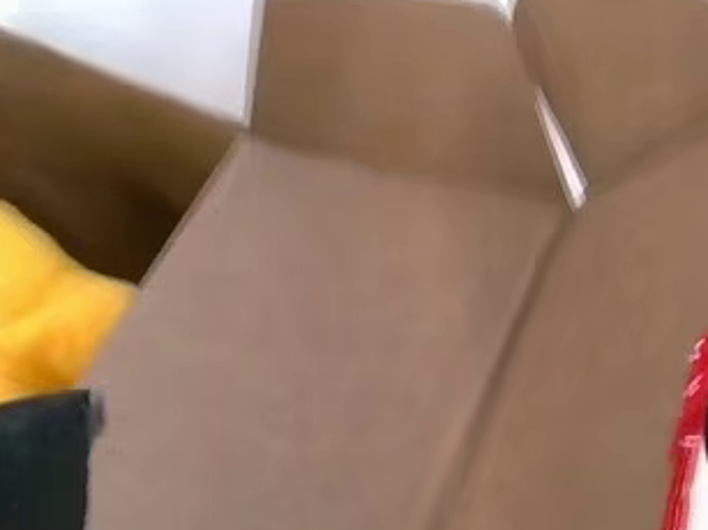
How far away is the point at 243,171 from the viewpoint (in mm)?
241

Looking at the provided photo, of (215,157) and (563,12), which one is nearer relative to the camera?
(563,12)

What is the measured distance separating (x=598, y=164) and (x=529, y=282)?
0.104 feet

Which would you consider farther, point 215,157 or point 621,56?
point 215,157

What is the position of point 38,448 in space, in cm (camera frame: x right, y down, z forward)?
(-2.8, 1.6, 8.0)

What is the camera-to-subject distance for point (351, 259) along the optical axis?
227mm

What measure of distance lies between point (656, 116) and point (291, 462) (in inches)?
4.32

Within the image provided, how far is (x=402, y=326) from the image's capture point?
0.216 m

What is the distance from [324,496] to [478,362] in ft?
0.154

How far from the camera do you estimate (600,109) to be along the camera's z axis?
0.678ft

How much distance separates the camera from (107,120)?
0.261 meters

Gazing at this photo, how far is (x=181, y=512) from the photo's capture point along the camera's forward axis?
0.194 meters

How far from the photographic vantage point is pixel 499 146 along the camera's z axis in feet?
0.739

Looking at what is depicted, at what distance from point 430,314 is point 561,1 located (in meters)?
0.075

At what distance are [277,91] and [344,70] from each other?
0.020 m

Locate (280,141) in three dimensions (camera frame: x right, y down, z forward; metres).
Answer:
(-0.019, -0.032, 0.245)

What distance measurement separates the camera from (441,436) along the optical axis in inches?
7.89

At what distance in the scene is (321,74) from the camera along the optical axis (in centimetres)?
22.9

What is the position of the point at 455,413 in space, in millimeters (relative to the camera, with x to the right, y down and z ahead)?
(23, 33, 203)

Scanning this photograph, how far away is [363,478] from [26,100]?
14.7 cm
